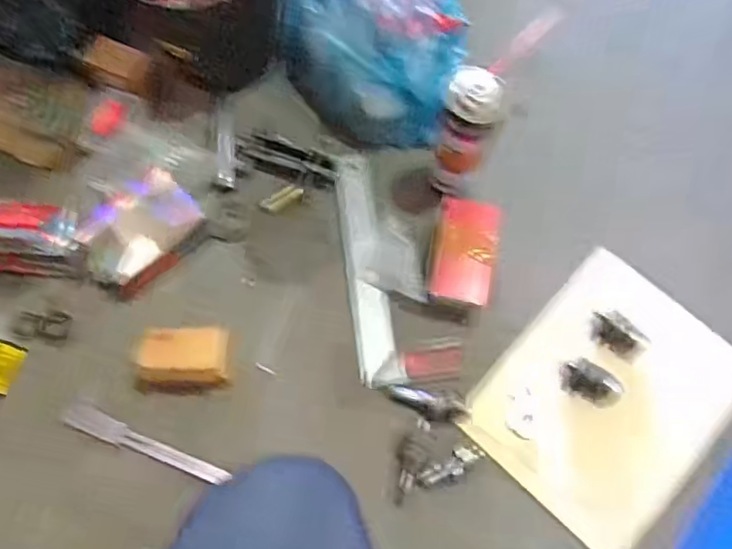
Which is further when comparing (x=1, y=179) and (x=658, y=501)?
(x=1, y=179)

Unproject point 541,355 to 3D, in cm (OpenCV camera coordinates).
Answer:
(21.2, 9.9, 73.2)

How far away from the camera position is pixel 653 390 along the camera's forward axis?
27.41 inches

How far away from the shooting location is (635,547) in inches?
25.87

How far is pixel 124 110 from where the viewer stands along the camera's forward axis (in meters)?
0.788

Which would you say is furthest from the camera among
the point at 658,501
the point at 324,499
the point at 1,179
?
the point at 1,179

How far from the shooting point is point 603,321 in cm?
73.0

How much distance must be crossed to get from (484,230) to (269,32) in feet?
1.362

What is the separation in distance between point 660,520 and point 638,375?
158 mm

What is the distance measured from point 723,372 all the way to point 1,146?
91.0 cm

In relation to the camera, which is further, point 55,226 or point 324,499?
point 55,226

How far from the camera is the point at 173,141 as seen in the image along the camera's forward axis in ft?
2.537

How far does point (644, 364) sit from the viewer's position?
70.6 centimetres

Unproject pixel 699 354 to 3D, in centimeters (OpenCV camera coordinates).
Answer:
(38.1, 9.1, 69.1)

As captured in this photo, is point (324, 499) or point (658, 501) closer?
point (324, 499)

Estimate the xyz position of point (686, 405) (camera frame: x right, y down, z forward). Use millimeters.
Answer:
(360, 148, 680)

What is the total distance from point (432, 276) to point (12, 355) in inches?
19.41

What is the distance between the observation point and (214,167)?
78.2 centimetres

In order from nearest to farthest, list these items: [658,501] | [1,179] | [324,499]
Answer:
[324,499]
[658,501]
[1,179]

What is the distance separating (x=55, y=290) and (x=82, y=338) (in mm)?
67

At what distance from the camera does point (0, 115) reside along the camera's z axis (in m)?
0.778

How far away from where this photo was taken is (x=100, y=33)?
0.806 m

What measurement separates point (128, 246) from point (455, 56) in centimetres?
46.2
